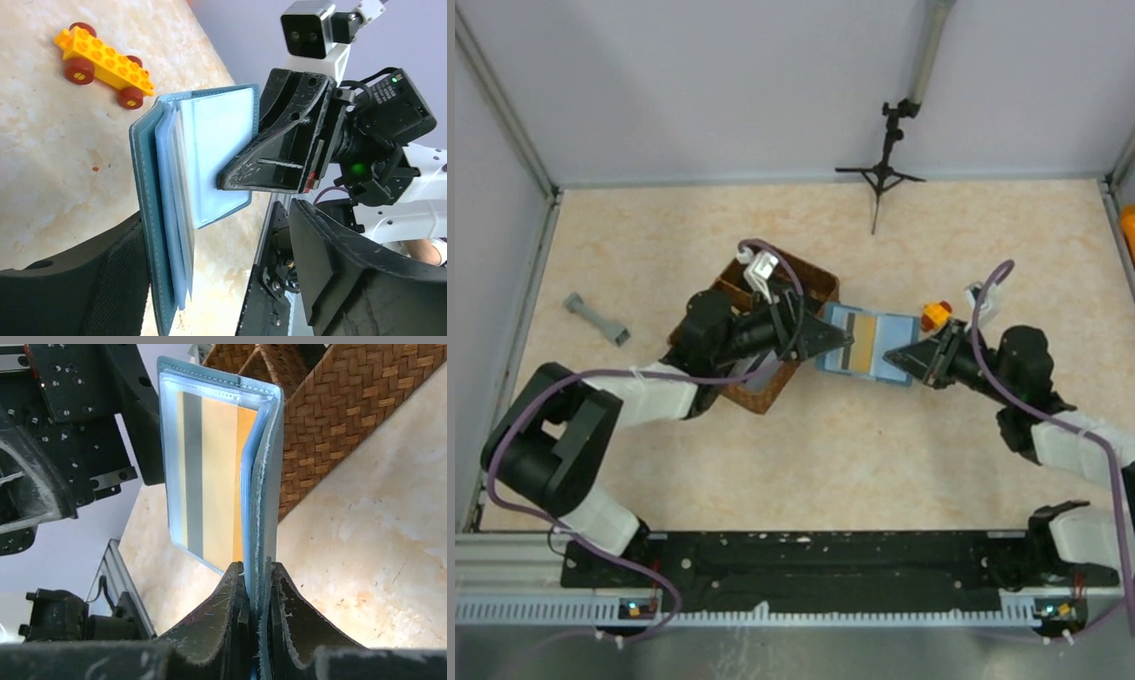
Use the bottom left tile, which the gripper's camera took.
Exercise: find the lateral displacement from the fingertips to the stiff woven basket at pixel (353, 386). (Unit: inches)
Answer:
2.5 inches to the right
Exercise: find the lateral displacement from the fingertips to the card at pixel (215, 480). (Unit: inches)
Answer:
0.8 inches to the left
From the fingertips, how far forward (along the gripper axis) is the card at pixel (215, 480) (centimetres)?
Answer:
4.7 centimetres
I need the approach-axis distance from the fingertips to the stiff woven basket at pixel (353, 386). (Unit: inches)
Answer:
6.2 inches
